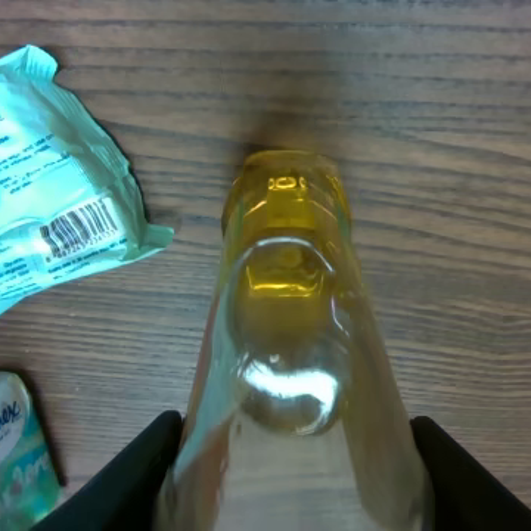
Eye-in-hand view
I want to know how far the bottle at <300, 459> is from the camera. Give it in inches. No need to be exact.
3

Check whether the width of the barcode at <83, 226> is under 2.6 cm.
Yes

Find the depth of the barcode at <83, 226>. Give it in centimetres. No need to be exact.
16

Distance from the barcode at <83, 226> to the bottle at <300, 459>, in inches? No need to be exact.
5

